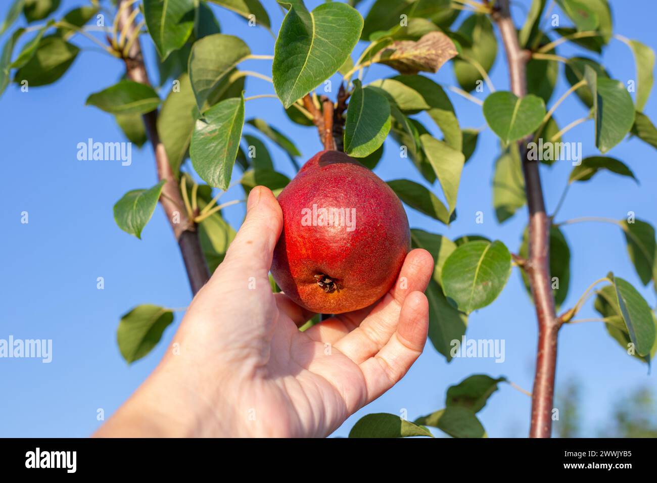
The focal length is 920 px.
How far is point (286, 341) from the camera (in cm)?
51.2
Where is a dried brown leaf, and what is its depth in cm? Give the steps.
Pixel: (418, 54)
Edge pixels: (372, 60), (455, 47)
Apparent size = √((455 − 372)² + (60 − 47)²) = 84 px
Physical size ≈ 4.8 cm
Depth = focal length × physical size ÷ apparent size = 920 × 4.8 ÷ 84 = 52.6 cm
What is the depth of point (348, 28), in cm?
45.7
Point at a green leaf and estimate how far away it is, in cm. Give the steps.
Pixel: (177, 122)
Edge pixels: (173, 172), (184, 74)
Apparent size = √((184 − 173)² + (172 − 74)²) = 99 px
Physical size ≈ 6.2 cm
Depth = focal length × physical size ÷ apparent size = 920 × 6.2 ÷ 99 = 57.6 cm
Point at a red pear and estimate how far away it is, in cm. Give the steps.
Pixel: (338, 236)
Edge pixels: (334, 312), (343, 153)
Apparent size = √((343 − 334)² + (312 − 153)²) = 159 px
Physical size ≈ 8.1 cm
Depth = focal length × physical size ÷ apparent size = 920 × 8.1 ÷ 159 = 46.9 cm
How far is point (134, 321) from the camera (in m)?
0.612
